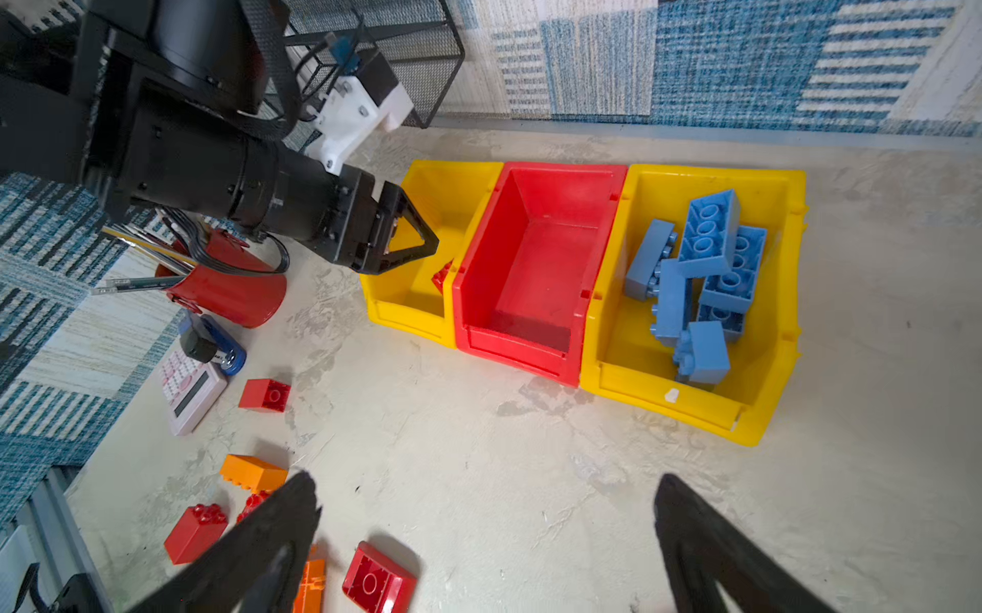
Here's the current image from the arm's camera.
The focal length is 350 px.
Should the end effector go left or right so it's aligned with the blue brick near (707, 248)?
Right, no doubt.
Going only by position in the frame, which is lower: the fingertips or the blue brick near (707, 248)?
In the frame, the fingertips appear lower than the blue brick near (707, 248).
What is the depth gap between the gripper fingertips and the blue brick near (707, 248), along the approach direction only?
That'd be 19.7 centimetres.
